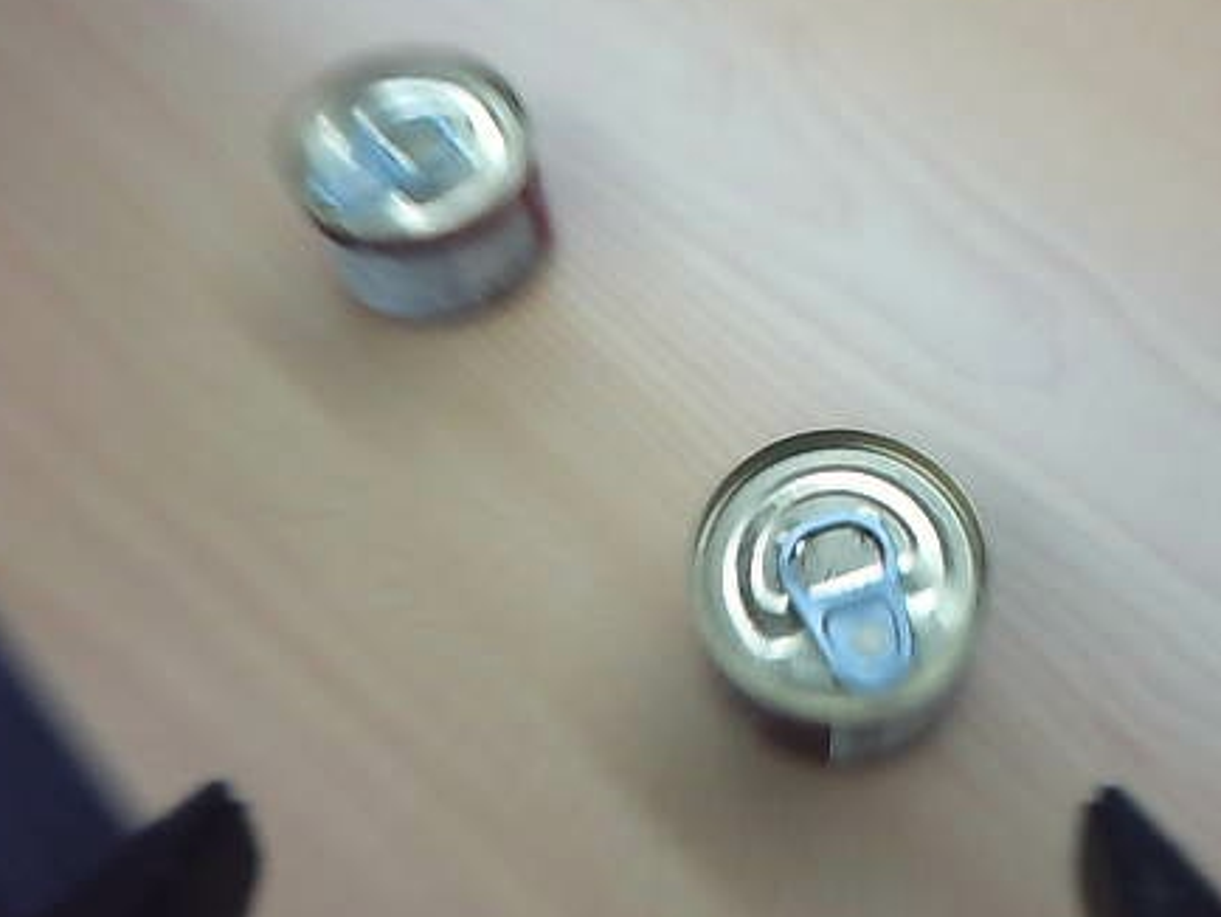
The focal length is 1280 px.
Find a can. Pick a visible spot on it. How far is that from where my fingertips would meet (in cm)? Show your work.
Where the fingertips would meet: at (670, 834), depth ~ 9.6 cm
Can: at (839, 552), depth ~ 23.0 cm
Forward = object depth - fingertip depth = 23.0 - 9.6 = 13.4 cm
Right of the fingertips ~ 1.8 cm
Down from the fingertips ~ 0.2 cm
Total distance = sqrt(forward**2 + right**2 + down**2) = sqrt(13.4**2 + 1.8**2 + 0.2**2) = 13.5 cm
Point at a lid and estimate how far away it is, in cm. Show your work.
Location: (409, 144)
Edge pixels: (288, 147), (527, 147)
Size in pixels = 527 - 288 = 239 px
Actual size ~ 5.3 cm
Distance from the camera = focal length * actual size / size in pixels = 1280 * 5.3 / 239 = 28.4 cm
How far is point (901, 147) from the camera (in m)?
0.337
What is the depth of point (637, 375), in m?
0.297
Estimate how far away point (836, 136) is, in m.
0.339
